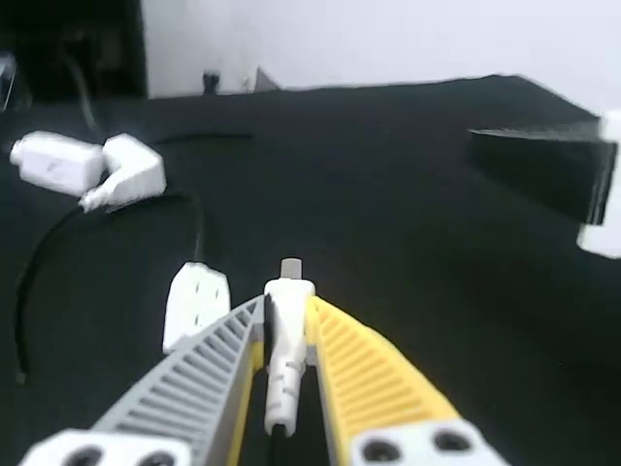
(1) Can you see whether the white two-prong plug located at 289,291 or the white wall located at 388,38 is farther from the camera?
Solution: I'd go with the white wall.
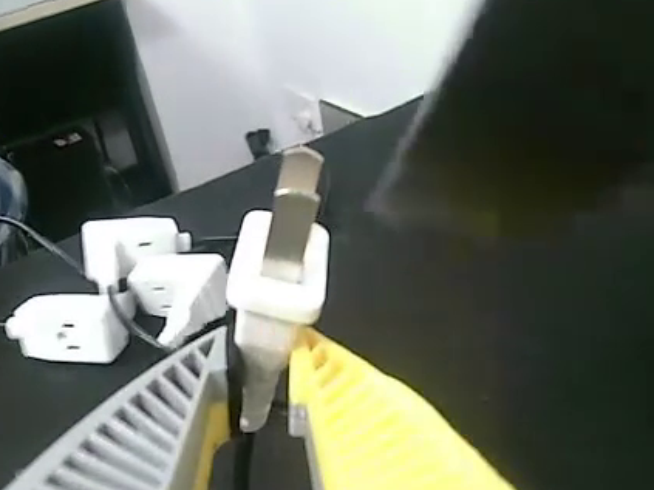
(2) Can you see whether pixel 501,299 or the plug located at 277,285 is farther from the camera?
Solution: I'd go with pixel 501,299.
